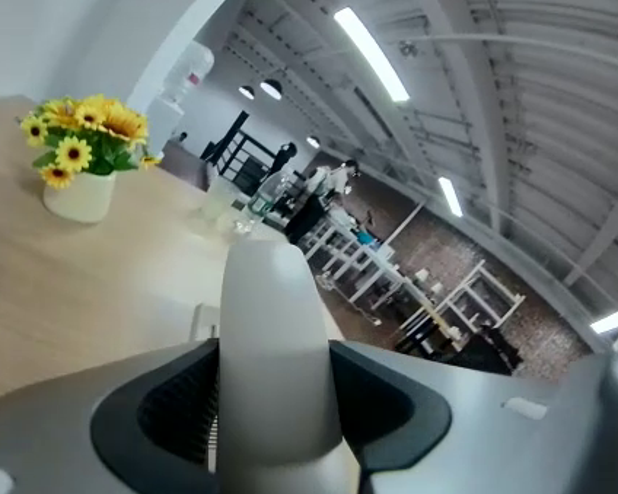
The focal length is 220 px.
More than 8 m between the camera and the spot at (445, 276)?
no
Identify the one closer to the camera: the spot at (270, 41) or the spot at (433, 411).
The spot at (433, 411), it seems.
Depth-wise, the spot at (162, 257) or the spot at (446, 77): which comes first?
It's the spot at (162, 257).
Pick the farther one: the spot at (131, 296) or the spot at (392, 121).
The spot at (392, 121) is further away.
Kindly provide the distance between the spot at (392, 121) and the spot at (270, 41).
Estimated: 2.88 m.
